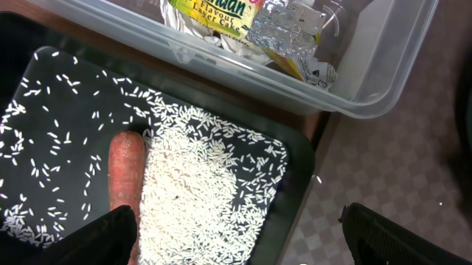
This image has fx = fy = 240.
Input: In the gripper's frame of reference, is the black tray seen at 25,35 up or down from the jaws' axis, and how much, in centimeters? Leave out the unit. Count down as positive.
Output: -5.8
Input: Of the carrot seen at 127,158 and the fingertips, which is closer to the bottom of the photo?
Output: the fingertips
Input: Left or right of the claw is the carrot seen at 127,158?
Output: left
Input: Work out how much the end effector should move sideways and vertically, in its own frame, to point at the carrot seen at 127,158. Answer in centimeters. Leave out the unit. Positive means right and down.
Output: (-8.5, 2.7)
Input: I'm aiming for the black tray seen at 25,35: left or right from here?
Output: left
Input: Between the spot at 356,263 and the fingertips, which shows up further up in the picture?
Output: the fingertips
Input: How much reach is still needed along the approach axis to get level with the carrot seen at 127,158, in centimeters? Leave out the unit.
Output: 8.7
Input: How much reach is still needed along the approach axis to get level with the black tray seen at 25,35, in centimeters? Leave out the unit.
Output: 14.9
